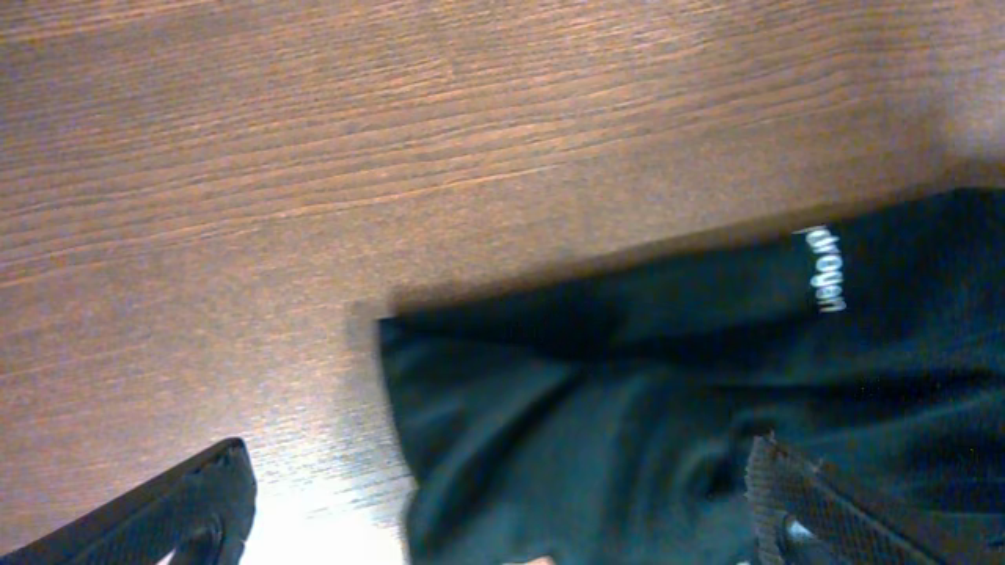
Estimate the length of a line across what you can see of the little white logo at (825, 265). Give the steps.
Physical size ≈ 4.6 cm
Edges: (814, 226), (838, 311)
Size in the image = √((838 − 814)² + (311 − 226)²) = 88 px
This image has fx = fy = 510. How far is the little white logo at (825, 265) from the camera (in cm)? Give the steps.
Depth = focal length × physical size / size in the image = 510 × 4.6 / 88 = 26.7 cm
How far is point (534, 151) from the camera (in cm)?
25.5
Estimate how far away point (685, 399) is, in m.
0.257
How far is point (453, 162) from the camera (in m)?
0.254
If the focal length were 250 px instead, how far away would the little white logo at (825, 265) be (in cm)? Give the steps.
Depth = focal length × physical size / size in the image = 250 × 4.6 / 88 = 13.1 cm
